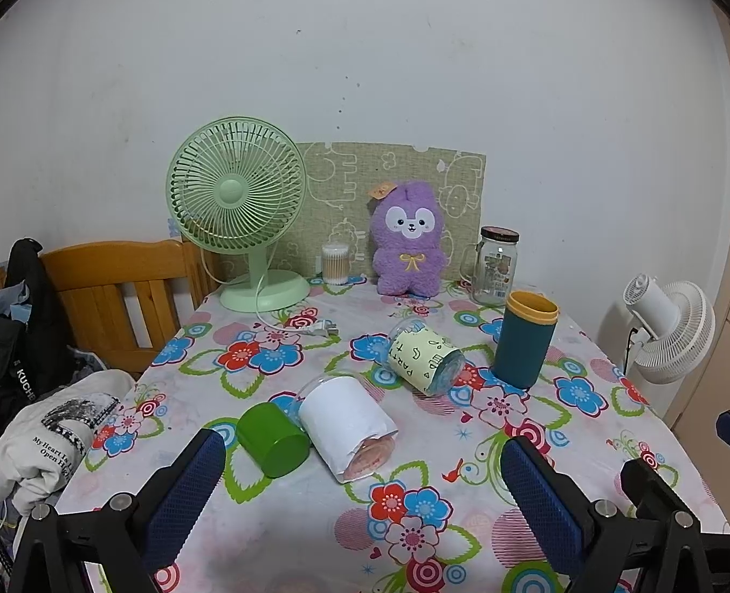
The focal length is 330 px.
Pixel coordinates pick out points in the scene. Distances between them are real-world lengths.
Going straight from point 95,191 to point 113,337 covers 40 centimeters.
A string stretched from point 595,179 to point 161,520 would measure 92 centimeters.
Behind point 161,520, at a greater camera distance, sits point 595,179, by 58 centimeters.
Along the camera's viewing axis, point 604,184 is 64 centimeters out.
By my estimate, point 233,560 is 17 centimeters from the camera.
